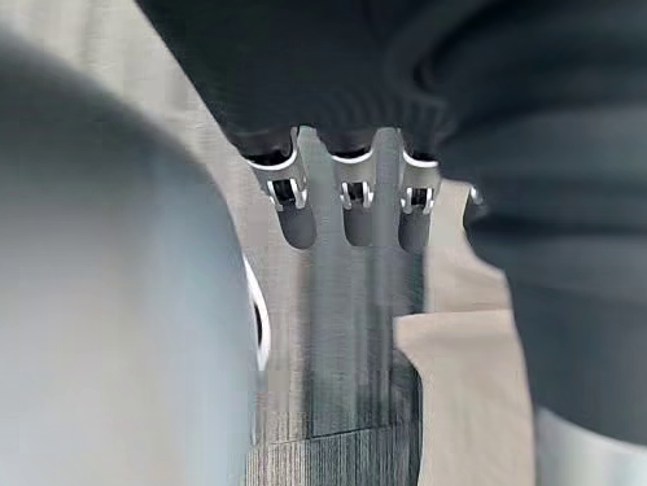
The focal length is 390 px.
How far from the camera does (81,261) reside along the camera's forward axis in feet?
0.303

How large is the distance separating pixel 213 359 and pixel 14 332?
0.261ft

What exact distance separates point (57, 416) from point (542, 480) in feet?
0.298

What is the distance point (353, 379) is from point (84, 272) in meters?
0.534

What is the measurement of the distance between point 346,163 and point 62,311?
0.324 feet

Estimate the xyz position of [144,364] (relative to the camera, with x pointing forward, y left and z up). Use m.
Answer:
(0.103, 0.045, -0.031)

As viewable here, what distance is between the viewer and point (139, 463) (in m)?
0.098

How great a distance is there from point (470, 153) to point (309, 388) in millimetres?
556

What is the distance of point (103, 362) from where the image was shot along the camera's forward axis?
9.2cm

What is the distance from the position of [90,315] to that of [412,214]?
0.122m

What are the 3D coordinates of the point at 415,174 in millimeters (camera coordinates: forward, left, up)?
(142, -34, 25)

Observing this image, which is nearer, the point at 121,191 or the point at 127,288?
the point at 127,288

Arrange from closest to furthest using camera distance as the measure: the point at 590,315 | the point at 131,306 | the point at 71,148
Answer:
the point at 590,315 < the point at 131,306 < the point at 71,148

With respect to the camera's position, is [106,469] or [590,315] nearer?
[590,315]

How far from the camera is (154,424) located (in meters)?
0.103

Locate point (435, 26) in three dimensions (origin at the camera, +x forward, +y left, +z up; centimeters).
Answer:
(4.8, -1.3, 2.6)

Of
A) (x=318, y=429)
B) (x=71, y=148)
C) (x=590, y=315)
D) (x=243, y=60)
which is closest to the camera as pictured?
(x=590, y=315)

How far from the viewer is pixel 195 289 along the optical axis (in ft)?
0.573

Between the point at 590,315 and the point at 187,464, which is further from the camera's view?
the point at 187,464

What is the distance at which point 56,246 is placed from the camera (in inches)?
3.47

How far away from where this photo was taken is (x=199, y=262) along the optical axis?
0.591 feet

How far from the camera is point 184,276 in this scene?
169mm

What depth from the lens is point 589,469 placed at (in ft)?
0.154
